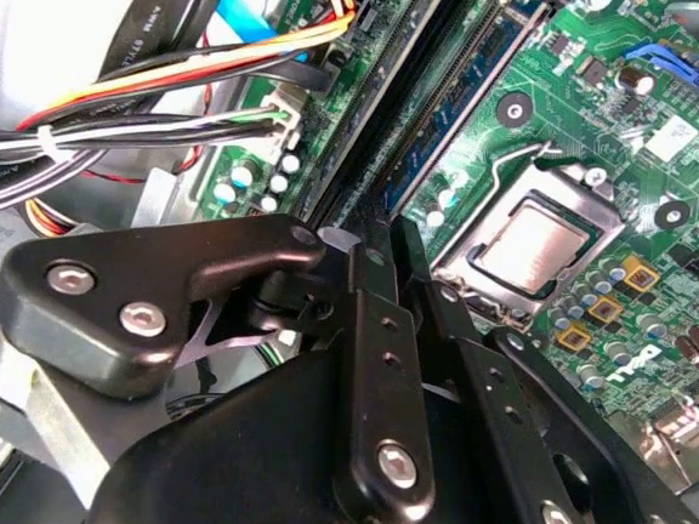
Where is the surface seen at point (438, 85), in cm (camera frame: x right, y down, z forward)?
(2.9, -5.7, 15.6)

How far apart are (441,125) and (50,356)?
12.7 centimetres

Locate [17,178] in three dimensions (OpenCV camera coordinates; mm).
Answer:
(-87, -22, 124)

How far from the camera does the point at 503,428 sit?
8.2 cm

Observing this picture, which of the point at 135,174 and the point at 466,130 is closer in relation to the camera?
the point at 466,130

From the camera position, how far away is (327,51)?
142mm

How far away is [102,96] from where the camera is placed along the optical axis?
114 mm

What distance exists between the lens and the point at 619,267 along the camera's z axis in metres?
0.19

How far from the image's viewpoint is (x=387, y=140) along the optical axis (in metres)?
0.17

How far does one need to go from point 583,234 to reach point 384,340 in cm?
12.3

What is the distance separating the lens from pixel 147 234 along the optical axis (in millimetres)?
91

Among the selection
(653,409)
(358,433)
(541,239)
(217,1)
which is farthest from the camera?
(653,409)

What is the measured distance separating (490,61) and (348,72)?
44 millimetres

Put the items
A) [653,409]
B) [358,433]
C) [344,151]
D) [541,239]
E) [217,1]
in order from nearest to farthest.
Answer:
[358,433]
[217,1]
[344,151]
[541,239]
[653,409]

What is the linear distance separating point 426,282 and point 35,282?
0.09 metres

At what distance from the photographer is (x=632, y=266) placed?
18.6 cm

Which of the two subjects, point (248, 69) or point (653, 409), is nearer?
point (248, 69)

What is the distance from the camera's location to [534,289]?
19.4 centimetres

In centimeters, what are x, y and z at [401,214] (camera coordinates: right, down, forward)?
(1.9, -1.8, 18.1)

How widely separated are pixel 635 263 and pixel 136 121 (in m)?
0.18

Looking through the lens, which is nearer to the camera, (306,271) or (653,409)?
(306,271)

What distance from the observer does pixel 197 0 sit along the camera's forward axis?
0.11 metres

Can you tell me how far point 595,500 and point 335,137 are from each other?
124 mm
